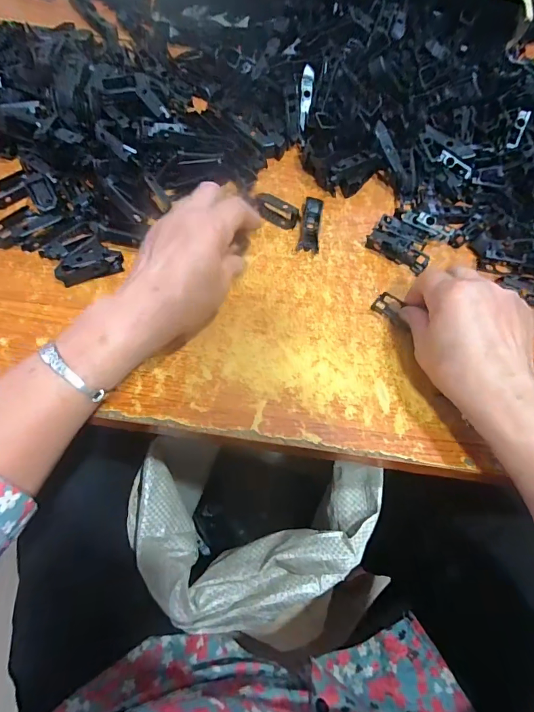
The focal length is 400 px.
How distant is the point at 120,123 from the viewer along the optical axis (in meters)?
0.39

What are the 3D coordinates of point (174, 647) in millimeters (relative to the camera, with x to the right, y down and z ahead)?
(-91, 286, 392)

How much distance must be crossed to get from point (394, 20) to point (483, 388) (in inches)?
18.23

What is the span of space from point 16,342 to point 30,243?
0.10 m

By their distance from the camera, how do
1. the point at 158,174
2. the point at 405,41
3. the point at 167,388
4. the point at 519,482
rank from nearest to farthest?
the point at 519,482
the point at 167,388
the point at 158,174
the point at 405,41

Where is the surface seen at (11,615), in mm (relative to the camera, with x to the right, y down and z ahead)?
(-246, 249, 384)

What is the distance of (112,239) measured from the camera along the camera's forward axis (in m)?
0.37

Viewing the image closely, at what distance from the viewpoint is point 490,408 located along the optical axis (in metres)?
0.26

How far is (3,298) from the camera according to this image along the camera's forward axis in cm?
34.5

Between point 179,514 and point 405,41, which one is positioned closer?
point 179,514

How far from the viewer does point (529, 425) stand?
25.1cm

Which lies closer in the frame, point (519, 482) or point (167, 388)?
point (519, 482)

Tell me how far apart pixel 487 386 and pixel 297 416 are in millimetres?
134

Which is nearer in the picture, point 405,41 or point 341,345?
point 341,345

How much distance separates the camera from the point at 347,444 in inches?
12.07

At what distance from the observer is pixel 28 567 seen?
1.307 ft

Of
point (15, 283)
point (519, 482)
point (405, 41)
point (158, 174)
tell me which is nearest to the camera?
point (519, 482)

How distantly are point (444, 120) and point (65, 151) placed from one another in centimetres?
39.2

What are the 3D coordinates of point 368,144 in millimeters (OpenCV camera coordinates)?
(108, -224, 422)

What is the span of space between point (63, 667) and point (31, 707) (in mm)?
35

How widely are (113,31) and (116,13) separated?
0.05m

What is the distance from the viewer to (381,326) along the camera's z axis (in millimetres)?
356

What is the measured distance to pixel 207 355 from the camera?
0.33 metres
